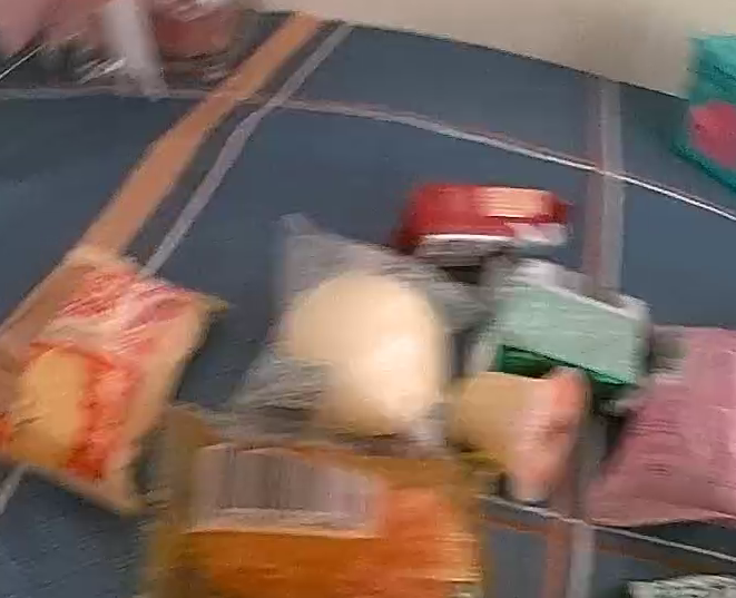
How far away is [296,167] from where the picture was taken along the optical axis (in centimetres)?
32.6

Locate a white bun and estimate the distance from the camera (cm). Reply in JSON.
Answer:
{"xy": [364, 354], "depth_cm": 22.7}

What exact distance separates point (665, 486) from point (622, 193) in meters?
0.173

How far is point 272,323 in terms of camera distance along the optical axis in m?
0.248

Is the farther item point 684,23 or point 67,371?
point 684,23

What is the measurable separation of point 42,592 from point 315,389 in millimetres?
108

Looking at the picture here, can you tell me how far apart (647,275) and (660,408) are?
7.5 cm

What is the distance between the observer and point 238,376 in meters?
0.230

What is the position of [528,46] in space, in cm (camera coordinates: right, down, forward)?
(12.2, -19.9, 49.2)

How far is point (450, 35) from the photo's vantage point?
50.1cm

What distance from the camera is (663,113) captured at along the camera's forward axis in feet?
1.396

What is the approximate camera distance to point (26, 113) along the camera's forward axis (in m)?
0.383

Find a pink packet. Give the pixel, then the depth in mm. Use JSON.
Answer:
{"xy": [698, 431], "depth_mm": 222}

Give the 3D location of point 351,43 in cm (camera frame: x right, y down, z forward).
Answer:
(-0.8, -17.7, 44.7)

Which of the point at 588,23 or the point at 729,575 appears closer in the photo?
the point at 729,575

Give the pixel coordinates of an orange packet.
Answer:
(321, 545)

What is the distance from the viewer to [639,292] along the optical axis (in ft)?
0.912

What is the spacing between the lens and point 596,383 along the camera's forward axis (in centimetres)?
23.9

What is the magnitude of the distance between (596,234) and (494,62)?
0.611ft

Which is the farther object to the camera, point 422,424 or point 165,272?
point 165,272
